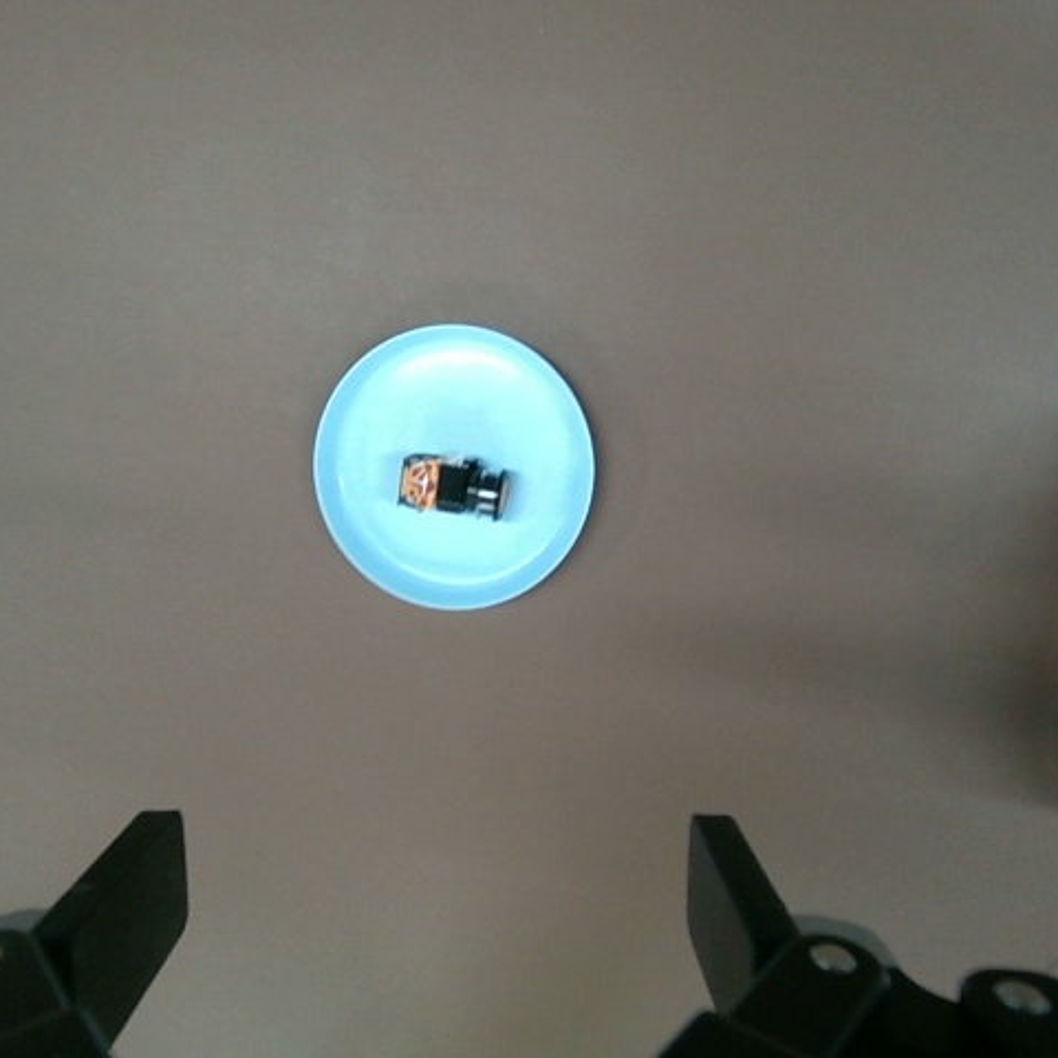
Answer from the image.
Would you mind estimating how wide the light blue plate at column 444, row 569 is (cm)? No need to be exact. 19
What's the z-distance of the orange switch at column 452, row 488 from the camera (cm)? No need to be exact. 54
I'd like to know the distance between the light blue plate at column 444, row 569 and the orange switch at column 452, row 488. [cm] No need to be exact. 7
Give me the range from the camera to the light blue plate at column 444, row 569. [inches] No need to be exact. 23
